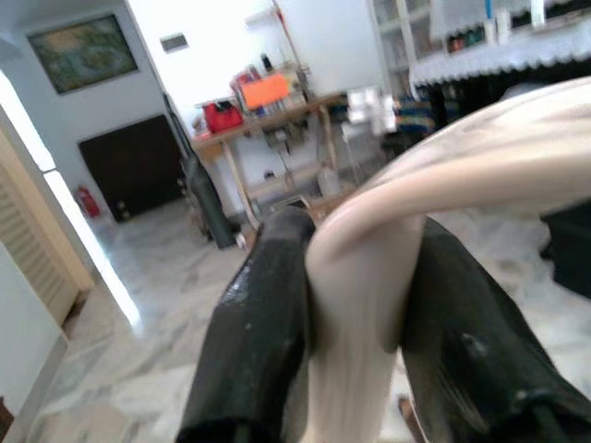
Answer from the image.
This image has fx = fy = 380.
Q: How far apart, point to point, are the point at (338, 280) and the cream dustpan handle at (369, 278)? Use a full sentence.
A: Going straight from the point at (338, 280) to the cream dustpan handle at (369, 278) covers 0.2 in.
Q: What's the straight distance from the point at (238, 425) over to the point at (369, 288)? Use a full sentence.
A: Measured in 3D, the distance from the point at (238, 425) to the point at (369, 288) is 1.3 in.
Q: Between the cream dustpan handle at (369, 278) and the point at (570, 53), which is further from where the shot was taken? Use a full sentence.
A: Of the point at (570, 53) and the cream dustpan handle at (369, 278), the one farther from the camera is the point at (570, 53).
